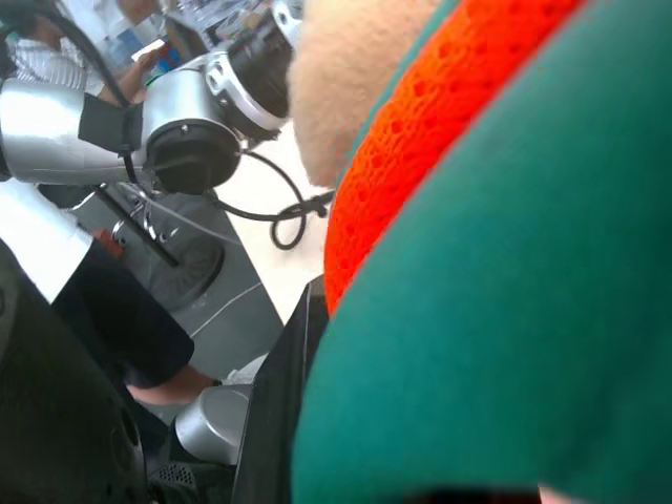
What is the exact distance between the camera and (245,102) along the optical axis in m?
0.25

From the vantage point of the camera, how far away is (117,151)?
10.76 inches

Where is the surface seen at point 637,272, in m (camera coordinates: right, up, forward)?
(0.035, -0.002, 0.046)

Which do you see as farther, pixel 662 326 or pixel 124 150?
pixel 124 150

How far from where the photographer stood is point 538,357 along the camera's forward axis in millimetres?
47

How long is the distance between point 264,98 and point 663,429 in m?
0.25

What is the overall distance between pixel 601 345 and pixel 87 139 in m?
0.31

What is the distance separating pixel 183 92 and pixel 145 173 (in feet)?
0.20

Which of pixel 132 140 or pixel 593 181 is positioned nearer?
pixel 593 181

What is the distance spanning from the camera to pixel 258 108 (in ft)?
0.83

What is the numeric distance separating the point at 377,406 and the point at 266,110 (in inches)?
9.24

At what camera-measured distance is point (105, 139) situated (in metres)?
0.27

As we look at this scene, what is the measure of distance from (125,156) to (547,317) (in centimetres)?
28.7

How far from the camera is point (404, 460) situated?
50mm

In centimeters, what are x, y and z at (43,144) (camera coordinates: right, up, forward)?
(-18.7, 7.0, 26.7)

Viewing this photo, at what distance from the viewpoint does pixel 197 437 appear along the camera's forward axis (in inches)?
15.71

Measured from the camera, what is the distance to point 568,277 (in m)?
0.05

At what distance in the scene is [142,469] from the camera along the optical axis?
0.26 metres

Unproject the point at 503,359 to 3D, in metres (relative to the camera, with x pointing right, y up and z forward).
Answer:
(0.020, -0.013, 0.048)

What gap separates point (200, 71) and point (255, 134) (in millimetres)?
54

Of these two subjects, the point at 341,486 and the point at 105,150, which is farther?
the point at 105,150
